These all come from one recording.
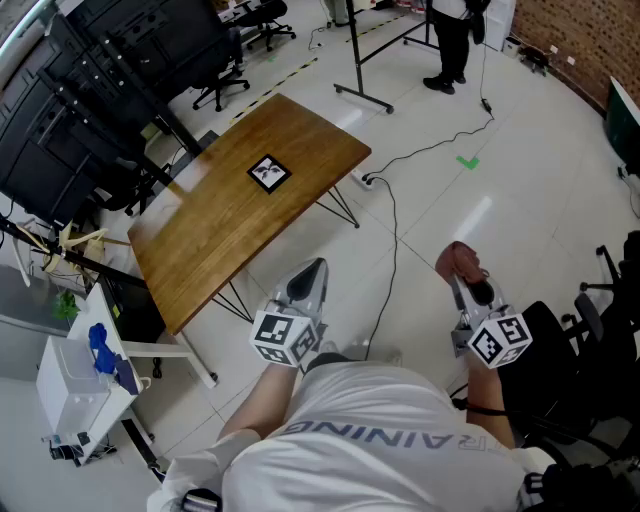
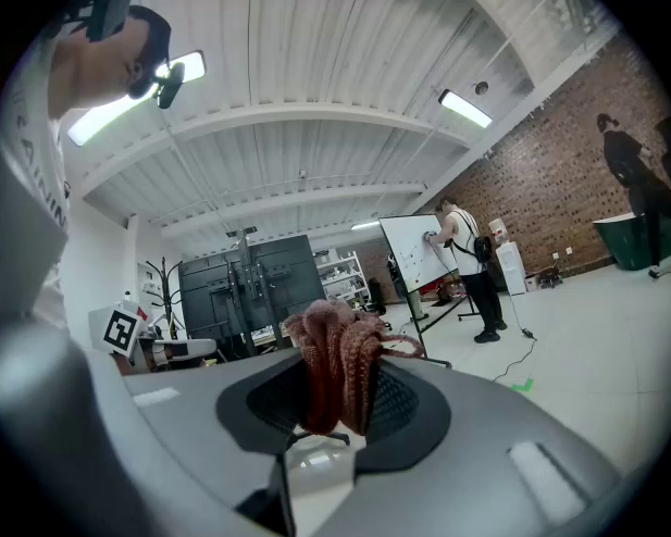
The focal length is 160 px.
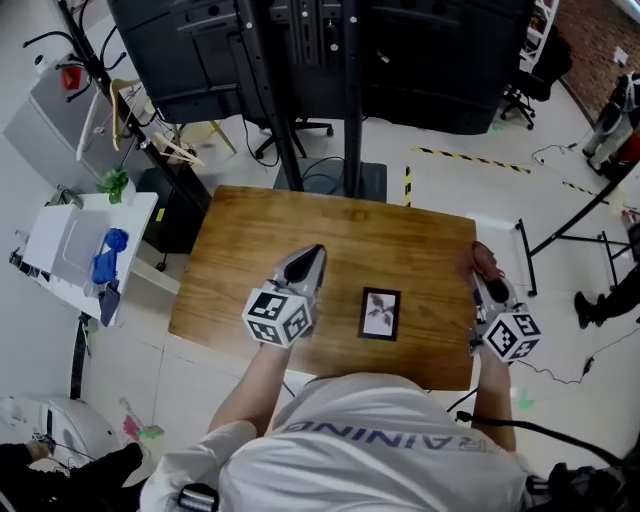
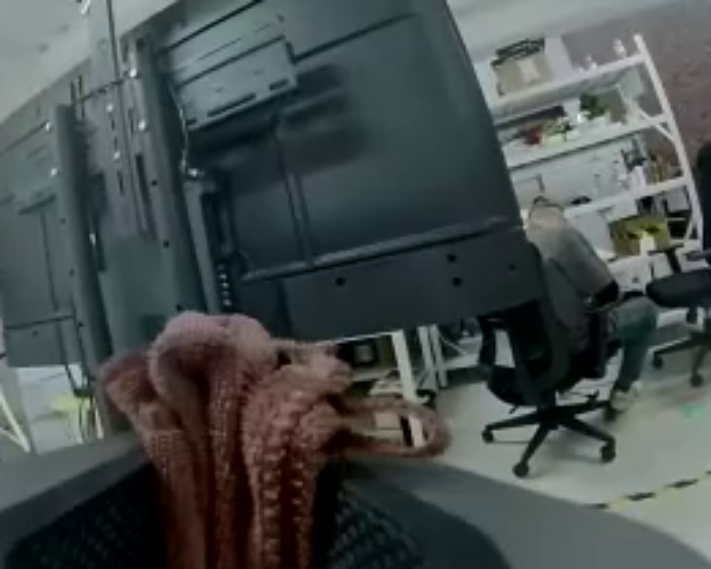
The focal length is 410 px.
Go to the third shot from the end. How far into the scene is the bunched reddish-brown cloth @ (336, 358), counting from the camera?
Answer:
About 0.09 meters.
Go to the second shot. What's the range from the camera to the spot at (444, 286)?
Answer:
About 2.97 meters.
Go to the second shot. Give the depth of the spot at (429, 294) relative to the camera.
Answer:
About 3.21 meters.
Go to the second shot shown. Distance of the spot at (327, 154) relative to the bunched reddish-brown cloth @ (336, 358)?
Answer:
About 2.44 meters.
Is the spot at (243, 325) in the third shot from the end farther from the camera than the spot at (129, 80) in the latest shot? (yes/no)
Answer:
Yes.
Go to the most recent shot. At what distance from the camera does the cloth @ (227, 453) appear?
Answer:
About 0.09 meters.
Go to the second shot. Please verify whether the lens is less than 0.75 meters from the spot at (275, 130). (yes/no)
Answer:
No.
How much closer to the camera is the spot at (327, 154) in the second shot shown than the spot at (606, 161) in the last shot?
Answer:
0.84 meters.
